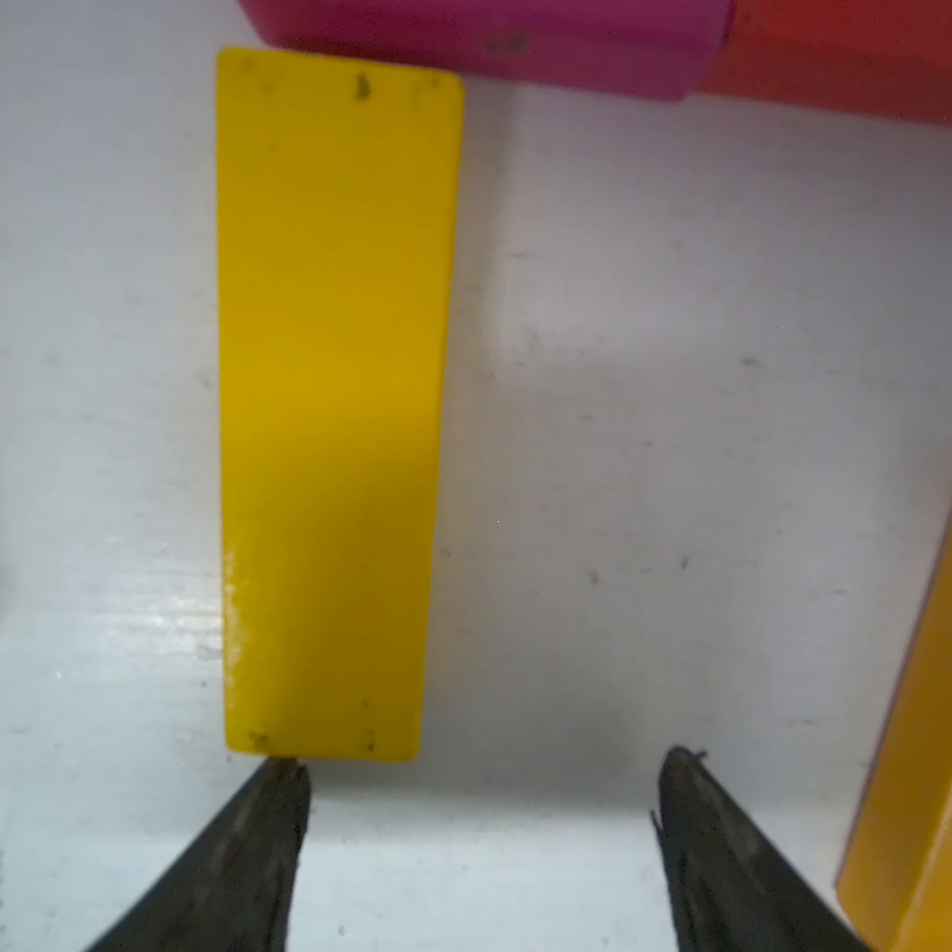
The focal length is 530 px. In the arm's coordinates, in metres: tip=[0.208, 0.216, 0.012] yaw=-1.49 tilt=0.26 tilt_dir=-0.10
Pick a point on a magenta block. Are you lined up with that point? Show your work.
Magenta block: pixel (639, 47)
Going straight down, the gripper lands at: (492, 757)
Gap right in the image ≈ 0.015 m
Gap up in the image ≈ 0.104 m
Image right, in the arm's axes = (cos(yaw), sin(yaw)) = (cos(-1.49), sin(-1.49)) = (0.081, -0.997)
Image up, in the arm's axes = (-sin(yaw), cos(yaw)) = (0.997, 0.081)
Move = gap right * image right + gap up * image up = 0.015 * (0.081, -0.997) + 0.104 * (0.997, 0.081) = (0.105, -0.007) m
Goal = tip + move = (0.208, 0.216) + (0.105, -0.007) = (0.313, 0.209) m
Length of the move = sqrt(0.105^2 + (-0.007)^2) = 0.105 m
Lined up (within 0.02 m)? 0.105 >= 0.02, so no
